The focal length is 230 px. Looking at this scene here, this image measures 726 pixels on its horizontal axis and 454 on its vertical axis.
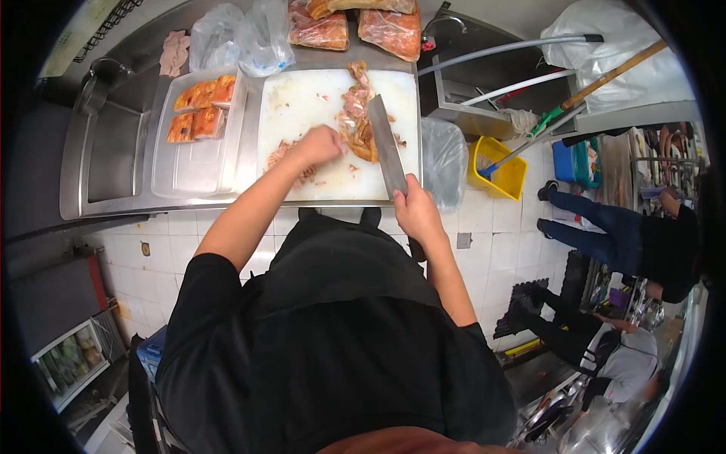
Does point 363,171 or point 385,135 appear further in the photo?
point 363,171

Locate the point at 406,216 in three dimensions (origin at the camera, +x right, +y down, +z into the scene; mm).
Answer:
(76, -17, 383)

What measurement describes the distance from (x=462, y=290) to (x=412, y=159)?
1.052ft

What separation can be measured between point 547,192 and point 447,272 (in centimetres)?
183.4

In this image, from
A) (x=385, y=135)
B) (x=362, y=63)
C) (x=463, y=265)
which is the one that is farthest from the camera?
(x=463, y=265)

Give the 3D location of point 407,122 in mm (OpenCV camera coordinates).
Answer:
(113, -254, 520)

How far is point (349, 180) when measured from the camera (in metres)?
0.530

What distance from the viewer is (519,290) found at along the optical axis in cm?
166.1

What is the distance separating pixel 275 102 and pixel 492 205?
156.0 centimetres

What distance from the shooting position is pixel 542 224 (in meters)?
1.582

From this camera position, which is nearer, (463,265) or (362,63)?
(362,63)

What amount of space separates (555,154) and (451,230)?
4.906 feet

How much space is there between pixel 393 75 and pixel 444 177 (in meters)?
0.618

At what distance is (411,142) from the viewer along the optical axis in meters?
0.527

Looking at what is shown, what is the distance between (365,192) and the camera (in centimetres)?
52.8

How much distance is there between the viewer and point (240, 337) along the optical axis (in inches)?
6.53

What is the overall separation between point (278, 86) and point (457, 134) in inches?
30.55

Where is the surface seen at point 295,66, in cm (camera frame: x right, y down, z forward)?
(-18.6, -45.2, 52.2)

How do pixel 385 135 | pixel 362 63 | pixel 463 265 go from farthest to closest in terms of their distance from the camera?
1. pixel 463 265
2. pixel 362 63
3. pixel 385 135

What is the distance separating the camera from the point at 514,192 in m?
1.197

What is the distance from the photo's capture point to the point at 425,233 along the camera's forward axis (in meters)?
0.374

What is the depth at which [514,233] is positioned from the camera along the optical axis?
1562 millimetres
